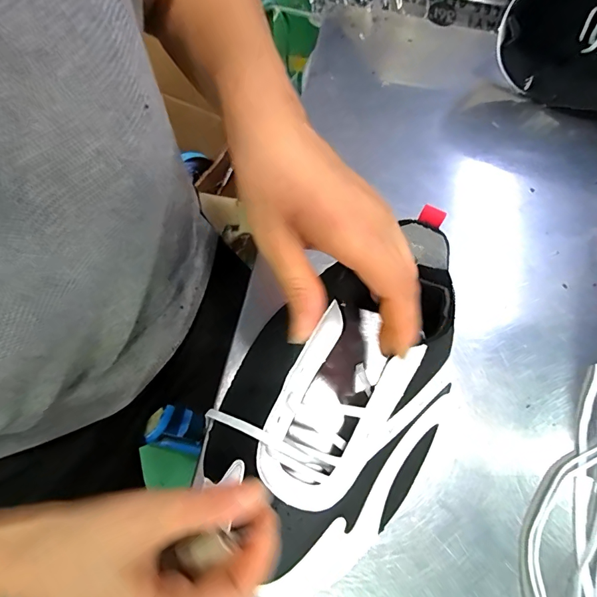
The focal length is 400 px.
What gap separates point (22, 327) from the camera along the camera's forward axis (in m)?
0.177

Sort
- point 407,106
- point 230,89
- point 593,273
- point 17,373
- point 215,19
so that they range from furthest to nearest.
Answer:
point 407,106 → point 593,273 → point 215,19 → point 230,89 → point 17,373

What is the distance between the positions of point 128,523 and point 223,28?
0.292m

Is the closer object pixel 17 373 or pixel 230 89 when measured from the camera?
pixel 17 373

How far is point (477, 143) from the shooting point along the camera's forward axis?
431 millimetres

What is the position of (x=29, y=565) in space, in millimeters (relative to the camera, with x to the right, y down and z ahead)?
(-119, 119, 176)

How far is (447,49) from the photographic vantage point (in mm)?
488

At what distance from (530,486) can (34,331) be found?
1.102 ft

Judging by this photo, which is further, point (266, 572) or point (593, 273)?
point (593, 273)

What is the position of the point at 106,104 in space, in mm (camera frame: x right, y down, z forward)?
(-83, -84, 178)

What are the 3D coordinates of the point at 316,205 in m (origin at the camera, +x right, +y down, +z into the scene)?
(0.009, -0.046, 0.200)

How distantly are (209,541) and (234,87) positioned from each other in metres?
0.236

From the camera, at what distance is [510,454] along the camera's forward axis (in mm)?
298

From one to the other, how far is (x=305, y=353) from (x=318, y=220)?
3.61 inches

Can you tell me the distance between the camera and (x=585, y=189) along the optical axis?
41.3cm

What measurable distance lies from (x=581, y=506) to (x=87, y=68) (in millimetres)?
404

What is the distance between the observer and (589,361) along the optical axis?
332mm

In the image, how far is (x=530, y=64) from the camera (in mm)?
444

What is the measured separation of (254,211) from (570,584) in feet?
1.077

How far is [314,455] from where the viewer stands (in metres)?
0.251

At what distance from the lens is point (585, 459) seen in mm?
298

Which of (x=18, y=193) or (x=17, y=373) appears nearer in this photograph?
(x=18, y=193)

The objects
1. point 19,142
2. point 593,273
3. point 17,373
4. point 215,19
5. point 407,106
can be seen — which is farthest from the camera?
point 407,106
